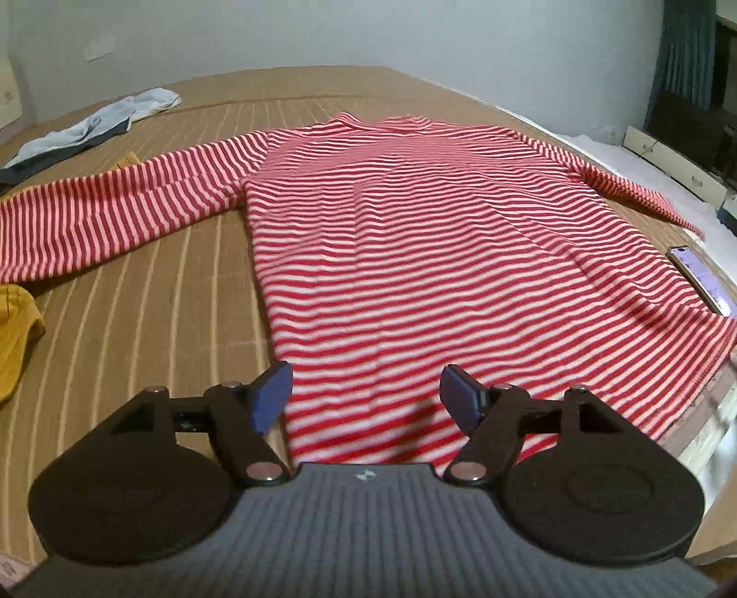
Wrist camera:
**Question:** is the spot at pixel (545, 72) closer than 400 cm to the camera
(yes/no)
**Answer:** Yes

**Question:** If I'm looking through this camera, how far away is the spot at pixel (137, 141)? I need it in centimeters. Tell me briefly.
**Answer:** Close to 50.7 cm.

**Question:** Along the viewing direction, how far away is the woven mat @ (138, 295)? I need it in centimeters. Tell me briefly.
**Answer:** Looks like 22.3 cm.

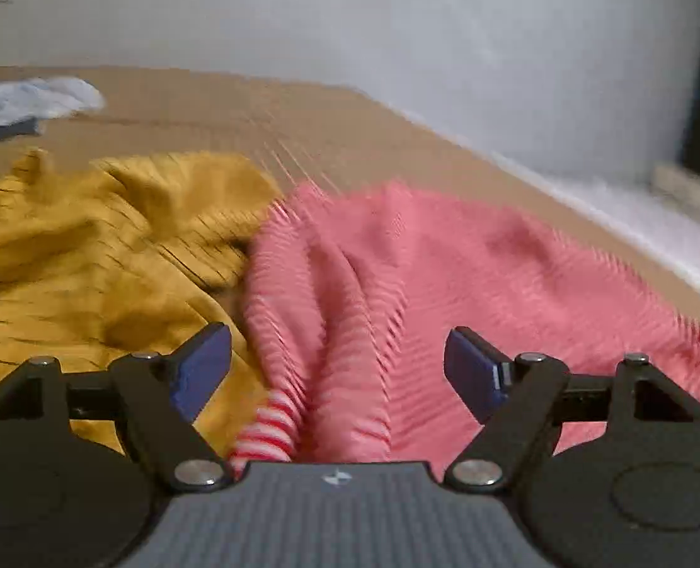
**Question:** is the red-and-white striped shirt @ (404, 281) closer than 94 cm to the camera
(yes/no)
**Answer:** Yes

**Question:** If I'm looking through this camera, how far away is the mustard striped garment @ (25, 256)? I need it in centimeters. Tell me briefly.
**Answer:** Close to 27.3 cm.

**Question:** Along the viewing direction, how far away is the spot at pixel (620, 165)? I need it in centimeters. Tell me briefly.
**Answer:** Looks like 259.9 cm.

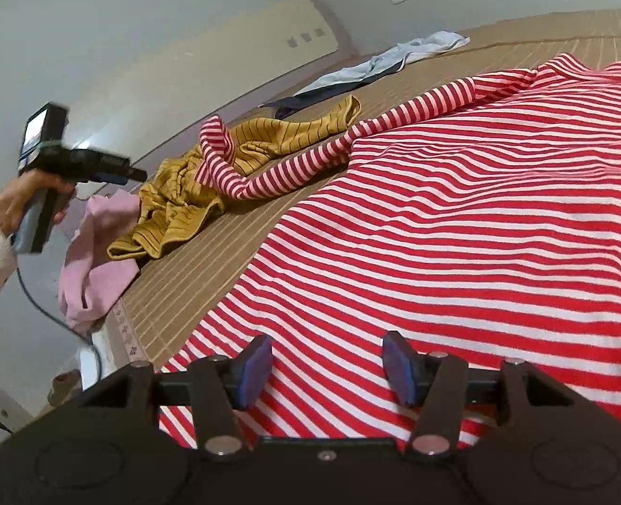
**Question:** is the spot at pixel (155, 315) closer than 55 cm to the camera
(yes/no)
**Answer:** Yes

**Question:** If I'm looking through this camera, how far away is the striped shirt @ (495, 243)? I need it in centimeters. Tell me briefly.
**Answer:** Close to 16.1 cm.

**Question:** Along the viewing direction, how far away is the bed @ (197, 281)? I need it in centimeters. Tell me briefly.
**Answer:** Looks like 32.5 cm.

